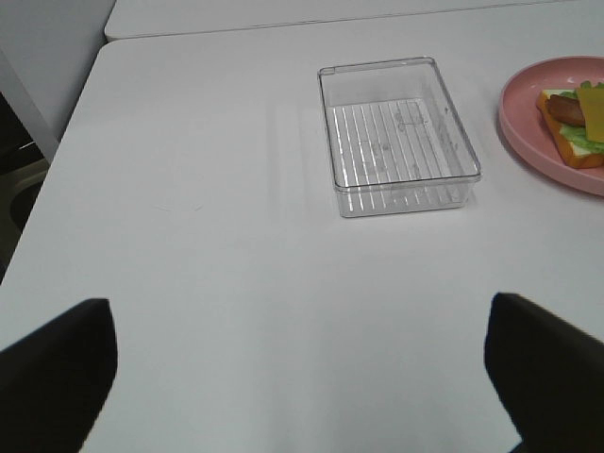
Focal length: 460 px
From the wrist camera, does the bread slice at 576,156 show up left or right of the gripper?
Right.

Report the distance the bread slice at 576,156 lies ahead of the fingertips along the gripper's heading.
33.4 cm.

